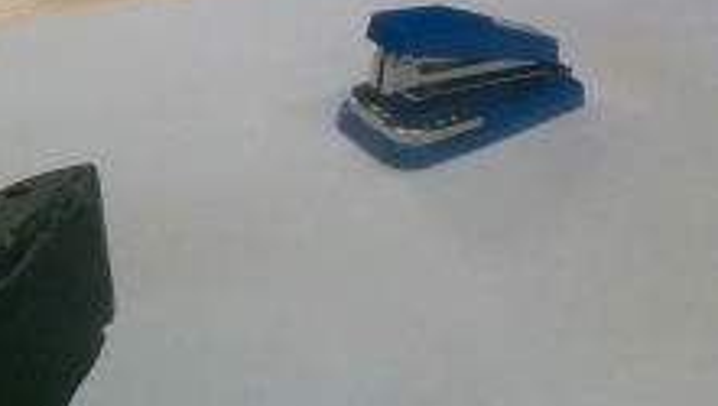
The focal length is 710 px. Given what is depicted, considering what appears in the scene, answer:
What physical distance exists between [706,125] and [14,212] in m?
0.372

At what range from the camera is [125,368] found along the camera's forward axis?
21.4cm

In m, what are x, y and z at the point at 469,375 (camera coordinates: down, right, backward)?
(0.053, 0.034, -0.223)

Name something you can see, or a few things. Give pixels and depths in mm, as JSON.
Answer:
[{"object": "stapler", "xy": [462, 82], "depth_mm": 330}]

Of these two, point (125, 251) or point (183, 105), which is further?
point (183, 105)

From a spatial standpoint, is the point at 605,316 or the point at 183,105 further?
the point at 183,105

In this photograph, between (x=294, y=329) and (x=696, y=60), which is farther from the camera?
(x=696, y=60)

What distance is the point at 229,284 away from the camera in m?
0.247

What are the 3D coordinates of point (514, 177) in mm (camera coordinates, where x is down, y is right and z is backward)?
(-12, 70, -317)

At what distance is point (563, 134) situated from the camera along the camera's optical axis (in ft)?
1.152

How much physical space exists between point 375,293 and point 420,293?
0.016m

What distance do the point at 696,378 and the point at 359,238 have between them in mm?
124

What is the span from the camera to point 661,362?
233 millimetres

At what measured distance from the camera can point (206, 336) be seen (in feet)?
0.747

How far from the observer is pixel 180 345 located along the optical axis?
0.223 metres

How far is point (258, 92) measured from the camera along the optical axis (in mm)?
364

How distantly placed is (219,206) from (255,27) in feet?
0.621

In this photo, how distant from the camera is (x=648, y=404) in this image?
0.219 m
